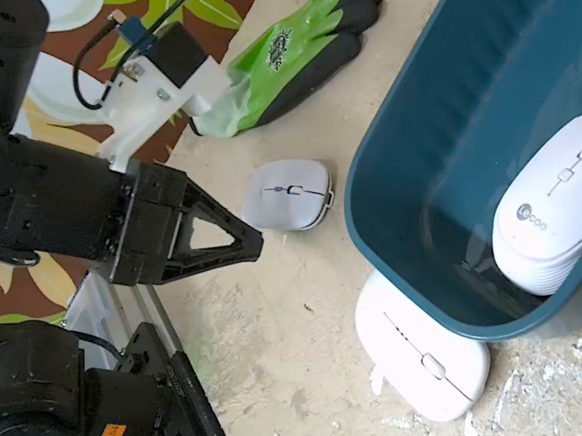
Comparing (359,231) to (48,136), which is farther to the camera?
(48,136)

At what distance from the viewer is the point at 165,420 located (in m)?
0.486

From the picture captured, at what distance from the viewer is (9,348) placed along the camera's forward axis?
0.429 meters

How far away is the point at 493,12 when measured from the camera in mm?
307

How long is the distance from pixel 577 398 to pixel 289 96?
364mm

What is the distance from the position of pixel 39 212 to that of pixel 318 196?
18.6cm

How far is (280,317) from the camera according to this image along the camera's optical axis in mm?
431

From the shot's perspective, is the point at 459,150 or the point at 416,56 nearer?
the point at 416,56

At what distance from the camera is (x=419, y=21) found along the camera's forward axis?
41.5cm

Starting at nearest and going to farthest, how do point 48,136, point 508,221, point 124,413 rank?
point 508,221
point 124,413
point 48,136

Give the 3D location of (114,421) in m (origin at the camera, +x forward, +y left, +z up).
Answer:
(0.464, 0.136, -0.156)

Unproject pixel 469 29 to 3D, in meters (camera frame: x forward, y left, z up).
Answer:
(0.306, -0.110, 0.108)

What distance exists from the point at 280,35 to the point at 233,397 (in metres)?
0.323

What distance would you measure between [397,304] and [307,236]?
14.9cm

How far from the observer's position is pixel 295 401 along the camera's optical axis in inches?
15.16

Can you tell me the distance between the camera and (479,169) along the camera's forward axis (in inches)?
12.41

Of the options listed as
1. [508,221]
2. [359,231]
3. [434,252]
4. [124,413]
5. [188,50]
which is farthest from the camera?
[124,413]

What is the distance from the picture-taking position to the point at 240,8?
0.717 m

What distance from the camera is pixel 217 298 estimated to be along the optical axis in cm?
51.3

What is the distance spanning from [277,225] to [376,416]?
179 mm

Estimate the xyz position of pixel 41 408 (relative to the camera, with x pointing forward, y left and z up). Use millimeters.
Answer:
(415, 167, -128)

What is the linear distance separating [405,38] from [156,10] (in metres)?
0.362
